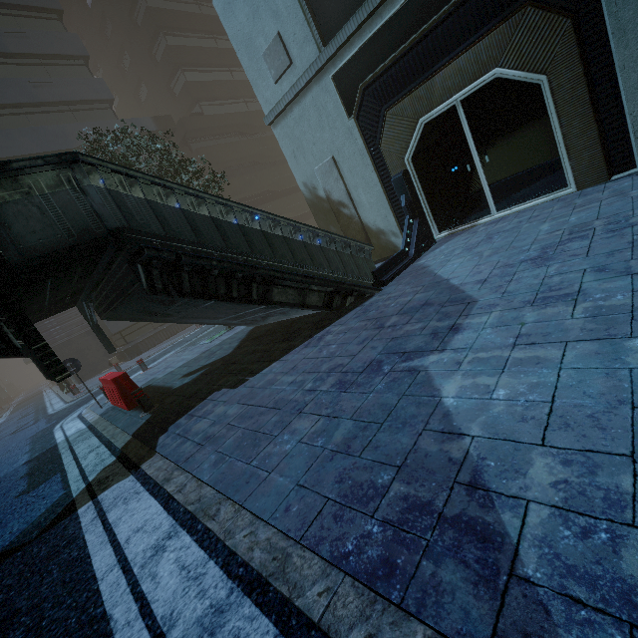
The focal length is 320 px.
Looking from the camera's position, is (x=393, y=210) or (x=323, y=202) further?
(x=323, y=202)

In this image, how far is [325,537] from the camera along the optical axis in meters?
2.13

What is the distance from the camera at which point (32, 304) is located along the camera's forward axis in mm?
5754

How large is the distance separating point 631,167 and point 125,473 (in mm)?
11127

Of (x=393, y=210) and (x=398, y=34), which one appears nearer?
(x=398, y=34)

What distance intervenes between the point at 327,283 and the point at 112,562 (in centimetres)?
493

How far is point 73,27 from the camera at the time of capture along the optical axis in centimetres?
3422

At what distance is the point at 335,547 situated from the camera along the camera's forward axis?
6.68ft

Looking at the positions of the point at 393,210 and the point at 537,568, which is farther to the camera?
the point at 393,210

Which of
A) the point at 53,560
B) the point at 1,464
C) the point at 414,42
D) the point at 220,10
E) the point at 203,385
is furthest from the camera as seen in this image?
the point at 220,10

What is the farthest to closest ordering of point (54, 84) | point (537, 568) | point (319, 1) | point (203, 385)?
1. point (54, 84)
2. point (319, 1)
3. point (203, 385)
4. point (537, 568)

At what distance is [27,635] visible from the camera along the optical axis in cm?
266

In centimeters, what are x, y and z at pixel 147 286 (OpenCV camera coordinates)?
(-263, -50, 489)

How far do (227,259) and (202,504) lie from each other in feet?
11.9

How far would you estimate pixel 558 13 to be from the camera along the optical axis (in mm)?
6242

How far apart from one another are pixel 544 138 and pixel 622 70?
150 cm

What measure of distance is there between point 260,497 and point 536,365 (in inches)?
104

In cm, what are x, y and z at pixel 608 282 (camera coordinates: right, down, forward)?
(304, -38, 334)

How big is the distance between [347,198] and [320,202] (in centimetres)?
129

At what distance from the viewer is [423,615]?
1.51m

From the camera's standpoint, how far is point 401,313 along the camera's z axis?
5387 millimetres

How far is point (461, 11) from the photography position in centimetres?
713

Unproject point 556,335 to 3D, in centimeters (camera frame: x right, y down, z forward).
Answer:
(220, 15, 295)
